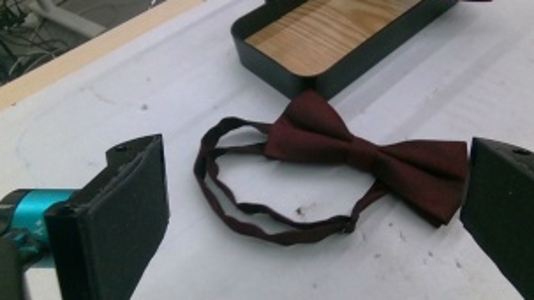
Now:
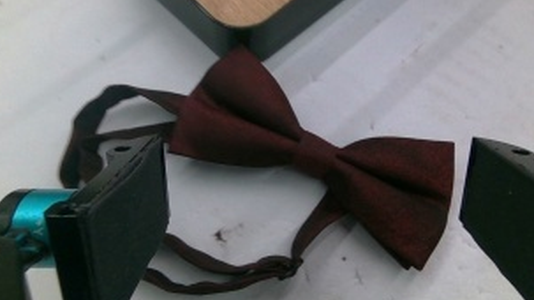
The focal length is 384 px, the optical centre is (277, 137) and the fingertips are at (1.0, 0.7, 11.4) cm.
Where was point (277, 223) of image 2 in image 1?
[340, 202]
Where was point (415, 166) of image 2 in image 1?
[437, 157]
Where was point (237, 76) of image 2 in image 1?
[307, 107]
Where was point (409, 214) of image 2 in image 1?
[435, 186]
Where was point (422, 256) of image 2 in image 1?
[447, 213]
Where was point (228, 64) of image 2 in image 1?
[301, 99]
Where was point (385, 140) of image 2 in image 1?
[413, 142]
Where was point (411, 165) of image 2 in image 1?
[434, 156]
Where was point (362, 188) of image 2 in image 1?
[398, 169]
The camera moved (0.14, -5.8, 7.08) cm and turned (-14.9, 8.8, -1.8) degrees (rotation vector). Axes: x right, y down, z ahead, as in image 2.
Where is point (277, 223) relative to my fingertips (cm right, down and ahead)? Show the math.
In image 1: (340, 202)
Lens distortion: small
Without the rotation = (340, 202) rotated by (14.9, -8.8, 1.8) degrees = (279, 102)
Disparity in y = 102 - 223 = -121 px
Pixels from centre = 102 - 137 = -35 px
Depth = (focal length * move down - pixels from centre * move ahead) / disparity = (384 * (-5.8) - (-35) * 7.08) / (-121) = (-2227.2 - (-247.8)) / (-121) = -1979.4 / (-121) = 16.4 cm
Right of the camera = (x - centre x) * depth / focal length = (277 - 277) * 16.4 / 384 = 0.0 cm
Down from the camera = (y - centre y) * depth / focal length = (223 - 137) * 16.4 / 384 = 3.7 cm
Offset = (right, down, depth) - fingertips = (0.0, 3.7, 16.4) - (1.0, 0.7, 11.4) = (-1.0, 3.0, 5.0) cm
Is that point where the fingertips would close? no
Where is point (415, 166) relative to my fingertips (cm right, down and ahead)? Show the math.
In image 1: (437, 157)
Lens distortion: small
Without the rotation = (437, 157) rotated by (14.9, -8.8, 1.8) degrees = (374, 61)
Disparity in y = 61 - 166 = -105 px
Pixels from centre = 61 - 137 = -76 px
Depth = (focal length * move down - pixels from centre * move ahead) / disparity = (384 * (-5.8) - (-76) * 7.08) / (-105) = (-2227.2 - (-538.08)) / (-105) = -1689.12 / (-105) = 16.1 cm
Right of the camera = (x - centre x) * depth / focal length = (415 - 277) * 16.1 / 384 = 5.8 cm
Down from the camera = (y - centre y) * depth / focal length = (166 - 137) * 16.1 / 384 = 1.2 cm
Offset = (right, down, depth) - fingertips = (5.8, 1.2, 16.1) - (1.0, 0.7, 11.4) = (4.8, 0.5, 4.7) cm
Is that point where the fingertips would close? no
